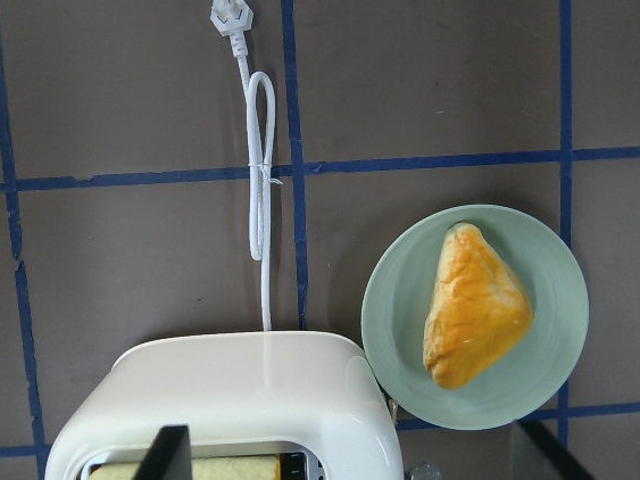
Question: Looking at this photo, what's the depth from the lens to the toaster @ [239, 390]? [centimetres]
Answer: 34.8 centimetres

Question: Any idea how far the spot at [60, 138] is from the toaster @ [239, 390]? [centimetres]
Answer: 26.7 centimetres

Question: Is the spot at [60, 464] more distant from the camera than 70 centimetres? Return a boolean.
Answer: false

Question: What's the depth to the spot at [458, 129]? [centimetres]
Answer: 45.7 centimetres

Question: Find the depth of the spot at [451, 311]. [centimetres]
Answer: 43.6 centimetres

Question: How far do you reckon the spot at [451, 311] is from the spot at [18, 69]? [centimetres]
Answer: 41.2 centimetres

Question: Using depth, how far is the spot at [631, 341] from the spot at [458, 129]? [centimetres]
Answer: 25.7 centimetres

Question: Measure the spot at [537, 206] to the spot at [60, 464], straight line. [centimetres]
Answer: 41.6 centimetres

